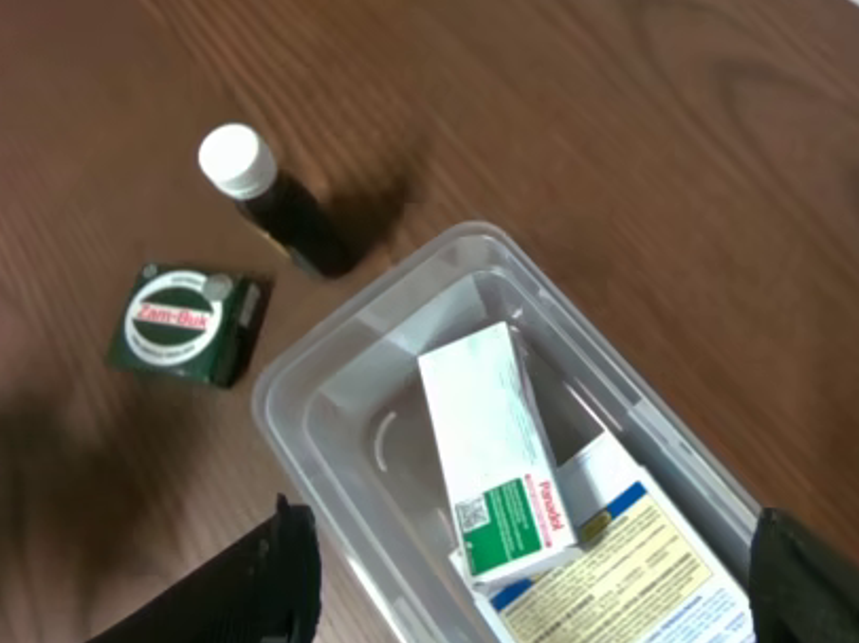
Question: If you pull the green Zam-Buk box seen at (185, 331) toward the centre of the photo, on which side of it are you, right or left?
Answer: right

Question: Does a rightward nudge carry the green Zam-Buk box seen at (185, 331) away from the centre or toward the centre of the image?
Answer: toward the centre

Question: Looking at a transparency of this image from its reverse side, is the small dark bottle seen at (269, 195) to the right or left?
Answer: right

